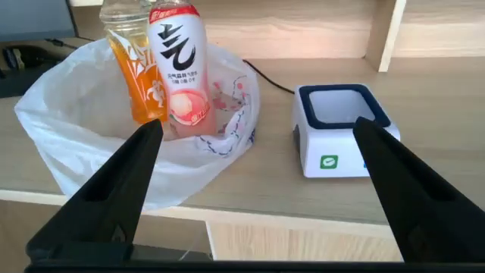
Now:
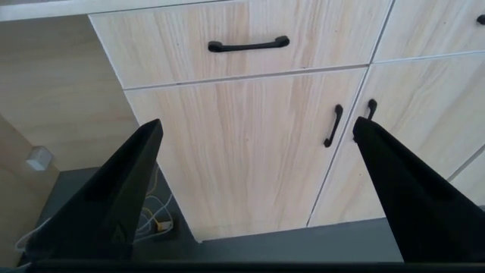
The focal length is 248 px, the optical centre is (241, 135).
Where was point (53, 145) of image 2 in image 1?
hidden
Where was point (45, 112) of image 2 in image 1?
hidden
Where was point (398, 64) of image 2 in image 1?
out of view
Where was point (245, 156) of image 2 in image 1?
out of view
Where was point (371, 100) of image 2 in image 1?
out of view
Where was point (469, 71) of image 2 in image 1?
out of view
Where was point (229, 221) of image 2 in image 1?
out of view
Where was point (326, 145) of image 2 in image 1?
out of view
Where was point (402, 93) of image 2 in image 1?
out of view
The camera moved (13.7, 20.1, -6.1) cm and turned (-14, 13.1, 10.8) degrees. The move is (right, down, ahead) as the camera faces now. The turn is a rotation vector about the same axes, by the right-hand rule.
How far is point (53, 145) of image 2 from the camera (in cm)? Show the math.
In image 1: hidden, so can't triangulate
Depth by eye ≈ 118.8 cm
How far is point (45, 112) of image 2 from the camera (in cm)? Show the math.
In image 1: hidden, so can't triangulate
Depth by eye ≈ 103.1 cm
